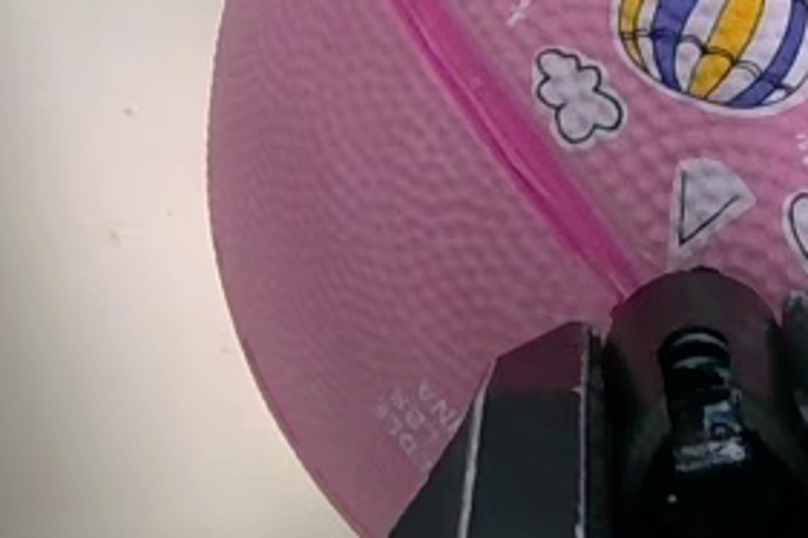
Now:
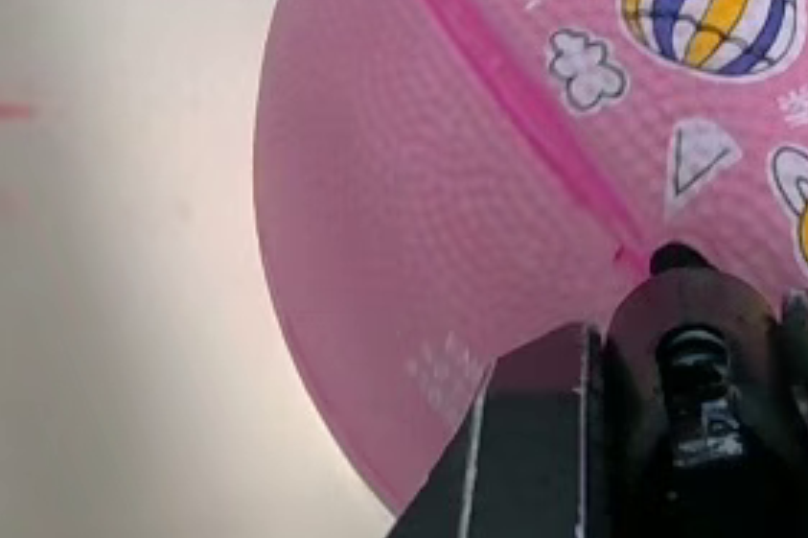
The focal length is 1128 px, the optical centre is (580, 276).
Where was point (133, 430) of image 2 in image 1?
[44, 488]
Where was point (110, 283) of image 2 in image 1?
[23, 319]
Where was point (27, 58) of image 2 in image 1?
out of view
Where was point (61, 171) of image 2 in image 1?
out of view
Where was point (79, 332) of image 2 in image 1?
out of view
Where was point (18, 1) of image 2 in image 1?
out of view
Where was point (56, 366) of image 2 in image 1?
out of view
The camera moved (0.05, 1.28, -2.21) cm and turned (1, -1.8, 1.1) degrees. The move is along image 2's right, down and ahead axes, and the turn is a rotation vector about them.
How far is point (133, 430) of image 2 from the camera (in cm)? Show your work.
In image 1: (44, 488)
Lens distortion: small
Without the rotation = (44, 488) rotated by (-1, 1.8, -1.1) degrees = (89, 515)
Parallax in y = 515 - 430 = 85 px
Pixels from centre = 515 - 276 = 239 px
Depth = (focal length * move down - pixels from centre * move ahead) / parallax = (1128 * 1.28 - 239 * (-2.21)) / 85 = (1443.84 - (-528.19)) / 85 = 1972.03 / 85 = 23.2 cm
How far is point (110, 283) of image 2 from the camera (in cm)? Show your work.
In image 1: (23, 319)
Lens distortion: small
Without the rotation = (23, 319) rotated by (-1, 1.8, -1.1) degrees = (67, 348)
Parallax in y = 348 - 283 = 65 px
Pixels from centre = 348 - 276 = 72 px
Depth = (focal length * move down - pixels from centre * move ahead) / parallax = (1128 * 1.28 - 72 * (-2.21)) / 65 = (1443.84 - (-159.12)) / 65 = 1602.96 / 65 = 24.7 cm
